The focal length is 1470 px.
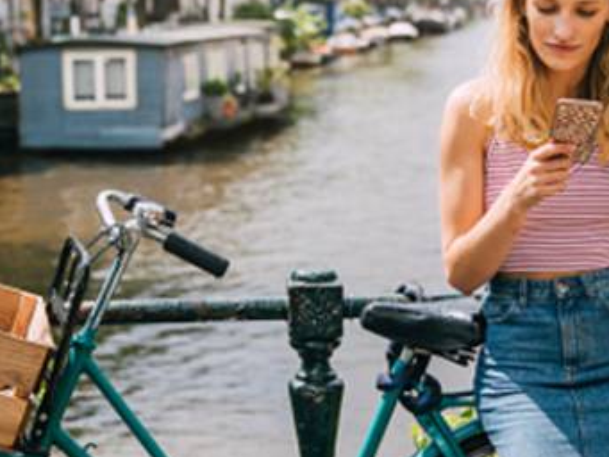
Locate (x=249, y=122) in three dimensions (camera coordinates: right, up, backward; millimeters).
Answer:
(-1457, 2797, -38486)

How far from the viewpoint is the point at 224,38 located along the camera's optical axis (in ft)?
126

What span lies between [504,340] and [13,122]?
3039cm

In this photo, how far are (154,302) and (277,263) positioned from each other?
1584cm

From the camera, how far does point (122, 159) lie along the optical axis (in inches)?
1208

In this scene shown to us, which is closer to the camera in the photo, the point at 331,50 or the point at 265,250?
the point at 265,250

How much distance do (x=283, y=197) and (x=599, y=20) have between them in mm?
22119

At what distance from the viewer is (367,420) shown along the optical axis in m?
12.4

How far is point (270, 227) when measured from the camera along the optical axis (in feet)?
71.9

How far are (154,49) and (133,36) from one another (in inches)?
79.9

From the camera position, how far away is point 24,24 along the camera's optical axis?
5575 centimetres

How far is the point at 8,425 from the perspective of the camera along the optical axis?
2.78m

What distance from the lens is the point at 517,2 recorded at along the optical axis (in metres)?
2.95

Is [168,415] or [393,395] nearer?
[393,395]

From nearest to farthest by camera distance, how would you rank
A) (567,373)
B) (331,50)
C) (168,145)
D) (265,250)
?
(567,373)
(265,250)
(168,145)
(331,50)

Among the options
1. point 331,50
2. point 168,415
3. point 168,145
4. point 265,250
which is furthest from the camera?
point 331,50

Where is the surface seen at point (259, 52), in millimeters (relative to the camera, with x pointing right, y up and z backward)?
(-1318, 5192, -43104)

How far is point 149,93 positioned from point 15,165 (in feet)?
12.1

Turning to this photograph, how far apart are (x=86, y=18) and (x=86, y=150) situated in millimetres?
30176

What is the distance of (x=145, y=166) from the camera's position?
29.5 m

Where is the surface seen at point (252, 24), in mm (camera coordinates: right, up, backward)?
(-1870, 7382, -52694)

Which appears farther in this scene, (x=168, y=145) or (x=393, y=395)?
(x=168, y=145)

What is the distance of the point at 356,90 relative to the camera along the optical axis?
159 feet
